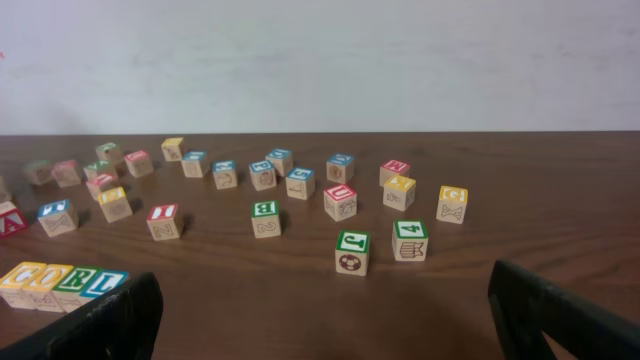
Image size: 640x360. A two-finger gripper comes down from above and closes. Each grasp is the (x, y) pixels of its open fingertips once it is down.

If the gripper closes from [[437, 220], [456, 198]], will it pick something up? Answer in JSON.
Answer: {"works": true}

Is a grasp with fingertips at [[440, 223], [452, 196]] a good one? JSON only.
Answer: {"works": true}

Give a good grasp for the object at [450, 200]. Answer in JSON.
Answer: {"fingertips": [[428, 205], [473, 215]]}

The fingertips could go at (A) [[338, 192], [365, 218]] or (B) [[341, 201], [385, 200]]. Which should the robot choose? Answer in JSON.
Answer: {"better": "A", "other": "finger_hits_object"}

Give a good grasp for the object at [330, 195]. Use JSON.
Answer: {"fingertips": [[321, 214], [358, 201]]}

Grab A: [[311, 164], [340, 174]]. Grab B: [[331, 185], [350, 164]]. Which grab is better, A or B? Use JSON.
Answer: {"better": "B", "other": "finger_hits_object"}

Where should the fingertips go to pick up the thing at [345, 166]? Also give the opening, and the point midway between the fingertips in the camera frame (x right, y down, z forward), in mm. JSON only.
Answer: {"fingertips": [[325, 169], [357, 179]], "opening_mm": 55, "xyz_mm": [35, -6, 471]}

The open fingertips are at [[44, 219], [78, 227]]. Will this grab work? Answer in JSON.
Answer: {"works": true}

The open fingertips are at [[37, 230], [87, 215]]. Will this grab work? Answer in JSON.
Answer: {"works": true}

